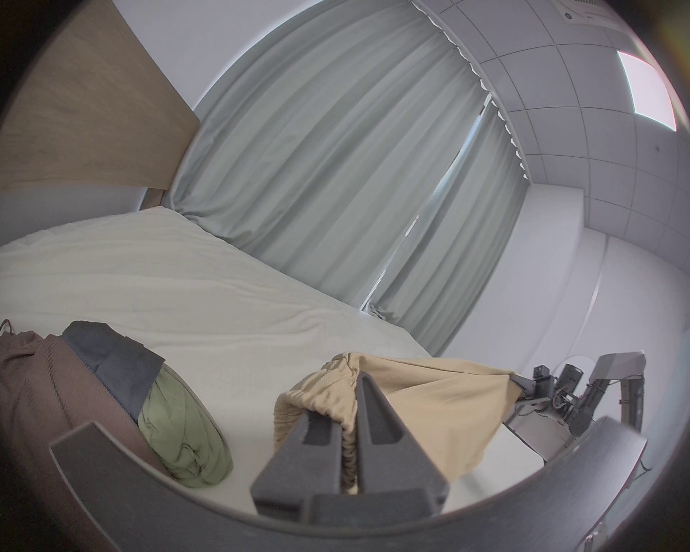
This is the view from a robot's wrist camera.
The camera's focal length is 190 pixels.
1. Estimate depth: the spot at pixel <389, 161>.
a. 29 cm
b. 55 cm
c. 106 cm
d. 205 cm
c
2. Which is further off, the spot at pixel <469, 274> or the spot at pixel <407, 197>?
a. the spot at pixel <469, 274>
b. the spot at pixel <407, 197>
a
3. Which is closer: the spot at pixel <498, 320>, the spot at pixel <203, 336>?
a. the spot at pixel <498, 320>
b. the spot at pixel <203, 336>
b
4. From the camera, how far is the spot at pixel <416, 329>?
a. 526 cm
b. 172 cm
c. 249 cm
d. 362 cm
b
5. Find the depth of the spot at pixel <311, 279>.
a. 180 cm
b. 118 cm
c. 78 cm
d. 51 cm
b
